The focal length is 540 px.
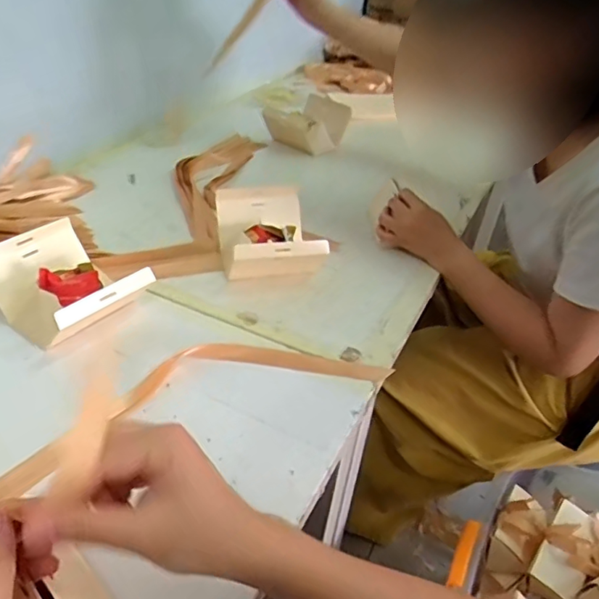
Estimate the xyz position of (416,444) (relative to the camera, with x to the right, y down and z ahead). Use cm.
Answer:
(21.1, 26.1, 97.1)

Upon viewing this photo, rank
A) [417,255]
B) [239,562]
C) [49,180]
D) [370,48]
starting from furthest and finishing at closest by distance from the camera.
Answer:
[370,48] > [49,180] > [417,255] > [239,562]

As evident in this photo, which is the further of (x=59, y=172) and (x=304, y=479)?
(x=59, y=172)

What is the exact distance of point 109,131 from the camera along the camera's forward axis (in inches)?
40.27

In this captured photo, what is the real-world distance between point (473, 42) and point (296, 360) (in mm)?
647

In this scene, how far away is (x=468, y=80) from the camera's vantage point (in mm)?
1024

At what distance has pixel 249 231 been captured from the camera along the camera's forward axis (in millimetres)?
778

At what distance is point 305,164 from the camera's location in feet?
3.666

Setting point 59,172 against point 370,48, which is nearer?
point 59,172

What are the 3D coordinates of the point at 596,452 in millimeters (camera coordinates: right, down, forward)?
(496, 255, 900)

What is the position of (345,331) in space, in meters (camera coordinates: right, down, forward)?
(0.058, 0.041, 0.681)

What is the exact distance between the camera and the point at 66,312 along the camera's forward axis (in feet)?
1.861

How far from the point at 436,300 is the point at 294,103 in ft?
1.974

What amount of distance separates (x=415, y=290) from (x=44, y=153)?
68.3 centimetres

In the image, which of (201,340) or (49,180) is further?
(49,180)

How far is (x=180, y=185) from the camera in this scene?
93.1 cm

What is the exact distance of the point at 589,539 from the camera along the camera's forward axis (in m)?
0.779

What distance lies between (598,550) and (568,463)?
0.164 metres

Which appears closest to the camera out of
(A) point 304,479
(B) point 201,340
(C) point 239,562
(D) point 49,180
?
(C) point 239,562

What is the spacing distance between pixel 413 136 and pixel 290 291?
830 millimetres

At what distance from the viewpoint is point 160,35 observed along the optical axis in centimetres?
105.3

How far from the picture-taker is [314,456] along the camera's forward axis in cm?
52.7

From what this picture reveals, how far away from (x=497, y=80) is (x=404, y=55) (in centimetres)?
36.4
